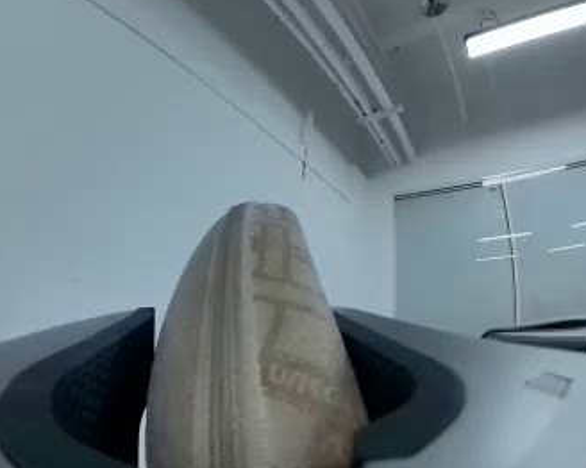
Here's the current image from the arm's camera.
Q1. Depth-wise, how much farther is the spot at (x=329, y=265) than the spot at (x=286, y=11)?
A1. 0.87 m

Q2. How far is the spot at (x=227, y=13) from where the picture was taken?
A2. 1.32 m

Q3. I need to know if the spot at (x=374, y=181) is closer than 1.3 m to the camera.
A3. No

